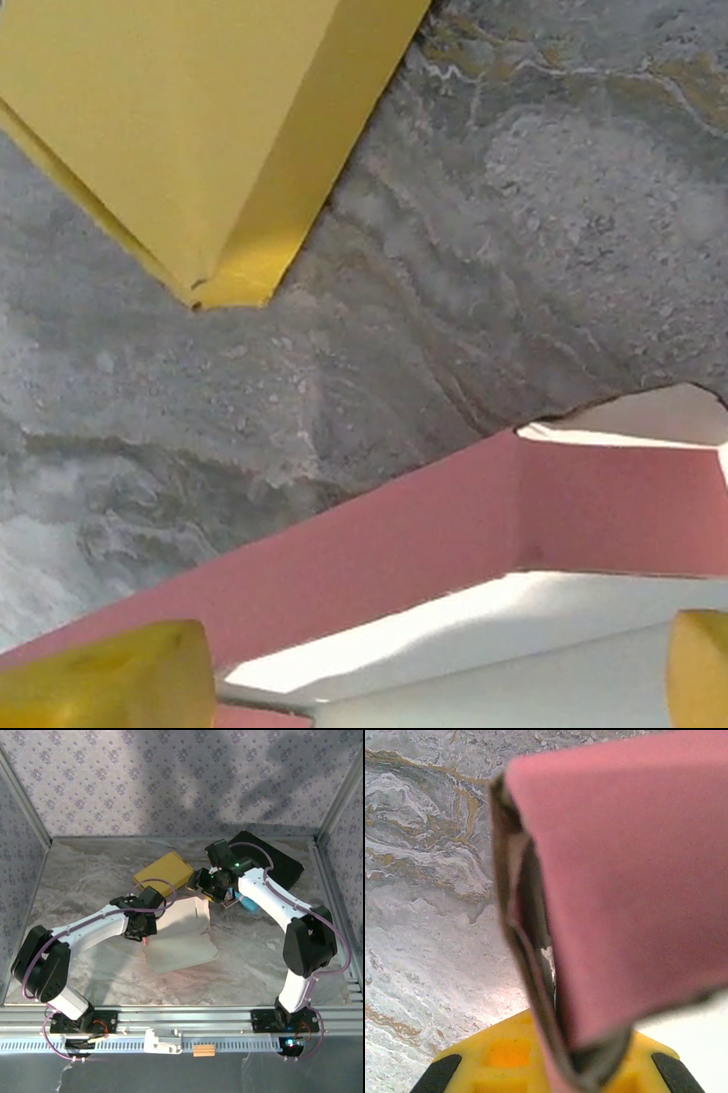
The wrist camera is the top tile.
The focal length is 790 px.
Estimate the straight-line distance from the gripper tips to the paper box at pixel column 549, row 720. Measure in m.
0.190 m
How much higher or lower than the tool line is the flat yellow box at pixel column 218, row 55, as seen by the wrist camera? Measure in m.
0.054 m up
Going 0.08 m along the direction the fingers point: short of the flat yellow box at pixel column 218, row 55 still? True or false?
true
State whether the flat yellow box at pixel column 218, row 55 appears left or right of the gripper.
left
